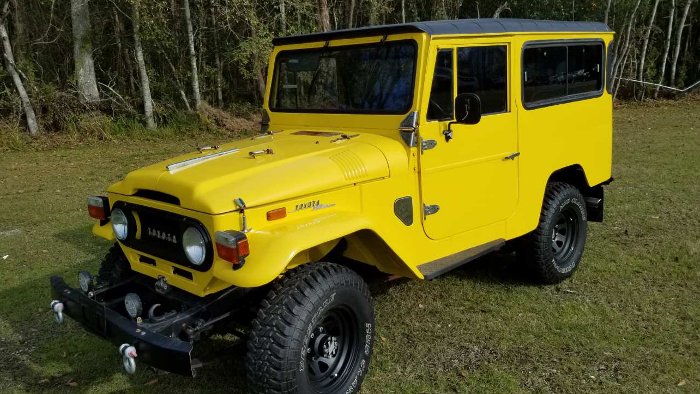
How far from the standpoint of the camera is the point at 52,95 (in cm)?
1384

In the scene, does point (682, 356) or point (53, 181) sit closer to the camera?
point (682, 356)

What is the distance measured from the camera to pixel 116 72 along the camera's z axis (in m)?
15.4

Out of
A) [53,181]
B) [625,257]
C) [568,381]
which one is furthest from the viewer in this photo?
[53,181]

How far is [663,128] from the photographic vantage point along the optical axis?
13490mm

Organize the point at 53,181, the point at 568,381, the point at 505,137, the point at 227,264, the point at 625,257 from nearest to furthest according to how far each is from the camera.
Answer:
the point at 227,264
the point at 568,381
the point at 505,137
the point at 625,257
the point at 53,181

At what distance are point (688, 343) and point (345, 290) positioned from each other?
253cm

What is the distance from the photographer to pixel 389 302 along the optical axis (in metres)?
4.85

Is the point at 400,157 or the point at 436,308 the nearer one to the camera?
the point at 400,157

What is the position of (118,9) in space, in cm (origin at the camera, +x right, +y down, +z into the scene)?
(-532, -432, 1335)

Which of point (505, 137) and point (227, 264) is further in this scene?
point (505, 137)

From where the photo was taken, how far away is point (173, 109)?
49.8ft

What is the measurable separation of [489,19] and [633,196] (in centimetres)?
460

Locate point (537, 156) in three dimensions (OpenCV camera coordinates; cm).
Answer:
(152, -32, 462)

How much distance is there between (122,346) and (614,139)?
470 inches

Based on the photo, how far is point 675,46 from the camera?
19334 millimetres

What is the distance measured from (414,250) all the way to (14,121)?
13.0 metres

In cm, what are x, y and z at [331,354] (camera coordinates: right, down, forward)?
(-11, 94, 344)

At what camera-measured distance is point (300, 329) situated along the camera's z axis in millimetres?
3027

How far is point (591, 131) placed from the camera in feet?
17.0

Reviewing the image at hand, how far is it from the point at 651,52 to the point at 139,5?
1639cm

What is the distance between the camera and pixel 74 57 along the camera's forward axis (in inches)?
575

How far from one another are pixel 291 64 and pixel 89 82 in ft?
38.2
